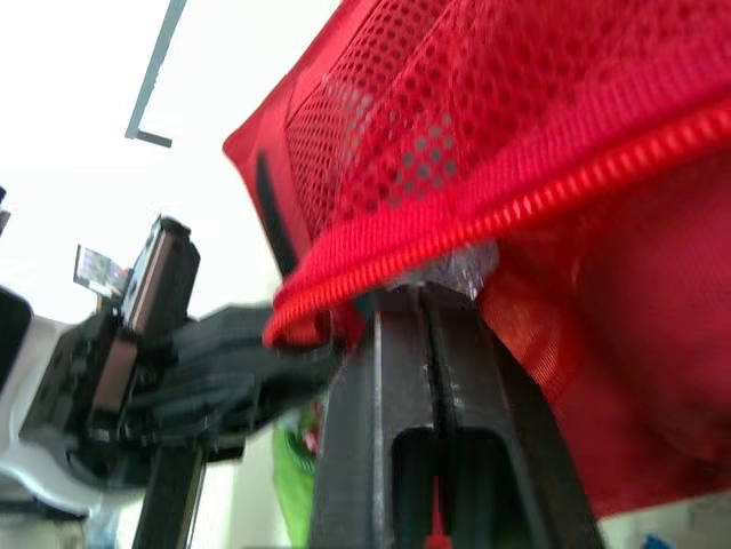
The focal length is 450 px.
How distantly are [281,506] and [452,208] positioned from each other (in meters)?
0.177

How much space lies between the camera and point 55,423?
0.114 meters

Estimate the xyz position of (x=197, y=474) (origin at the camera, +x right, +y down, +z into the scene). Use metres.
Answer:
(-0.050, 0.058, 0.129)

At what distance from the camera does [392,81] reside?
0.345ft

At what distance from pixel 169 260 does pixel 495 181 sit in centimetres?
11.0

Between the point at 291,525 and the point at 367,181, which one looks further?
the point at 291,525

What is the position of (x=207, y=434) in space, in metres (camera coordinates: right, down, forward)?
(-0.042, 0.041, 0.116)

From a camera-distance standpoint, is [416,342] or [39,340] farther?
[39,340]

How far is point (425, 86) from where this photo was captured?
93mm

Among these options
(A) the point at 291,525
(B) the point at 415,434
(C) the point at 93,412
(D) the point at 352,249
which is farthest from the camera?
(A) the point at 291,525

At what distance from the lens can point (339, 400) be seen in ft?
0.202

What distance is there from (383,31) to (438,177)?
6.1 centimetres

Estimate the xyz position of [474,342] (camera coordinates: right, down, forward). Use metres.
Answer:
(0.016, 0.010, 0.067)

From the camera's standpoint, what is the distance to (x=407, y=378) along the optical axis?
0.201ft

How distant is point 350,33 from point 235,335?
9.5 cm

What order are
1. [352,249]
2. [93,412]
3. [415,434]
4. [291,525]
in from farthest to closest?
[291,525] → [93,412] → [352,249] → [415,434]

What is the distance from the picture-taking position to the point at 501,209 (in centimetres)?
6.8

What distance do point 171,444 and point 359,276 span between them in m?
0.083

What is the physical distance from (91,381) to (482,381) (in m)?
0.104

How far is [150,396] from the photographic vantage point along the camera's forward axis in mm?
117

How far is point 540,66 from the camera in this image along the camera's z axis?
0.074 meters

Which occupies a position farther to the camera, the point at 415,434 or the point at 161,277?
the point at 161,277

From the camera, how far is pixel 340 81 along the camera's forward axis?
127 mm
